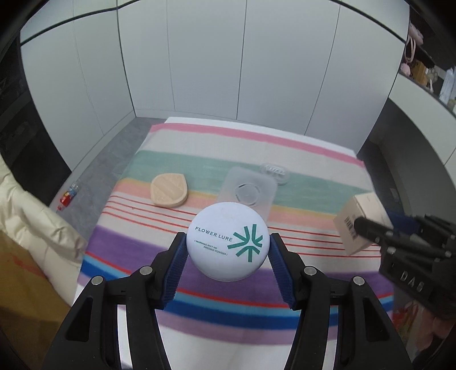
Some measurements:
How broad is the round white powder compact?
5.4 centimetres
Camera-to-round white powder compact range?
10.6 centimetres
